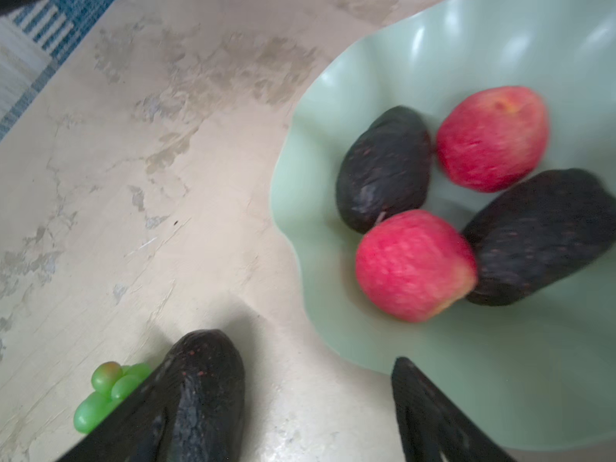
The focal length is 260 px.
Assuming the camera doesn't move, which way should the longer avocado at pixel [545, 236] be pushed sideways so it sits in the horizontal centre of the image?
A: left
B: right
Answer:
A
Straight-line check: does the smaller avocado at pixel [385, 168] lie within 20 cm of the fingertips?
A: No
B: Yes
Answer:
B
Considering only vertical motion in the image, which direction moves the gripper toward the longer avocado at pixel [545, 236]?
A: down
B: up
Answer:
B
